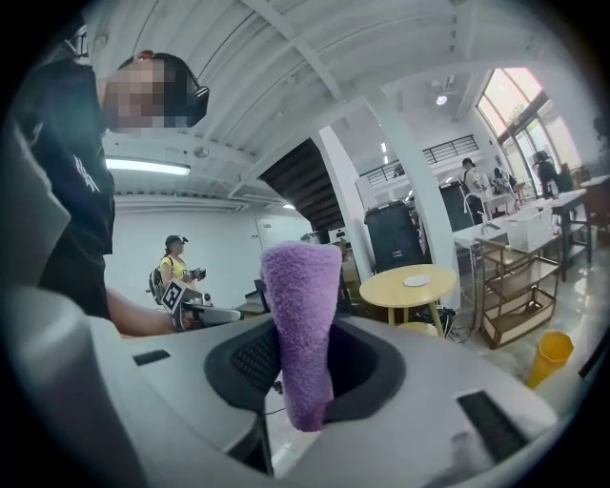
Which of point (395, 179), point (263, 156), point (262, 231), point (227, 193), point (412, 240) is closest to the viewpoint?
point (412, 240)

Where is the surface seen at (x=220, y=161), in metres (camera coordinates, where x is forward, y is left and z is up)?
(2.043, 1.422, 1.411)

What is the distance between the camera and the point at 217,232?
3.062m

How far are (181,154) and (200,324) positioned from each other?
2.553m

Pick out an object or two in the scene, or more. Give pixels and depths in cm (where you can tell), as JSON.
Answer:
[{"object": "wooden shelf cart", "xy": [515, 286]}, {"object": "round yellow table", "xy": [410, 291], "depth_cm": 61.8}, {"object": "yellow cup", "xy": [551, 355]}, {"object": "cloth", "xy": [301, 324]}]

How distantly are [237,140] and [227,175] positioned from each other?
35.52 inches

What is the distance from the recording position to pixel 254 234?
3.804m

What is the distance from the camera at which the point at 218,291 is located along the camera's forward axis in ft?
9.053

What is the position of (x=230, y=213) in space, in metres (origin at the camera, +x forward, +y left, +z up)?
(3.402, 1.902, 0.810)

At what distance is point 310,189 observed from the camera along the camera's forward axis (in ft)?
9.510

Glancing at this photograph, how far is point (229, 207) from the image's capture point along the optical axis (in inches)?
129.50

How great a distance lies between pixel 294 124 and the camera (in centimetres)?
165.0

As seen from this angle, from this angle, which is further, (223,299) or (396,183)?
(396,183)

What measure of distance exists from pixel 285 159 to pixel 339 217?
1.975m

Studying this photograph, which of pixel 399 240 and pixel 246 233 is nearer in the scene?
pixel 399 240

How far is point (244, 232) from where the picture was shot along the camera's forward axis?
360.6 centimetres

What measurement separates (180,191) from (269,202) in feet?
7.035

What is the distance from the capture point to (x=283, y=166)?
247.2 centimetres
